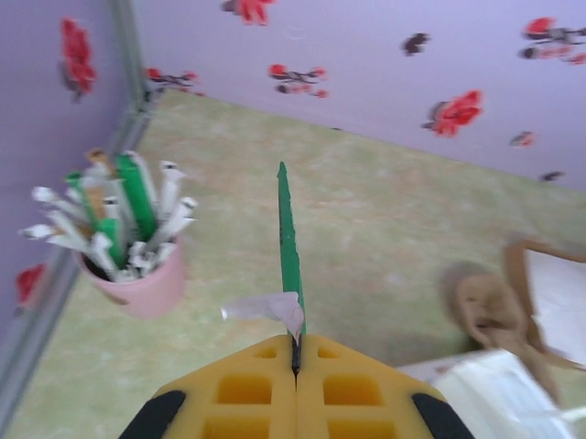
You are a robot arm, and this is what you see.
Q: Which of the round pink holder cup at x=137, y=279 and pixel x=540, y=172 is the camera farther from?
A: pixel x=540, y=172
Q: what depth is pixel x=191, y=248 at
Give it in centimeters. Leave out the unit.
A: 56.8
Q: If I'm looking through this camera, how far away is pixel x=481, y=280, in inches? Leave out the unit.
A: 23.1
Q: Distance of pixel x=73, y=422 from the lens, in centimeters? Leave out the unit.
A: 43.4
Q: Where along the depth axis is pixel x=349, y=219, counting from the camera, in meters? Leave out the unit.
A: 0.652
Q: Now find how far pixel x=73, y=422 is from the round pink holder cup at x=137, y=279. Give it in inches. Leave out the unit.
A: 8.7
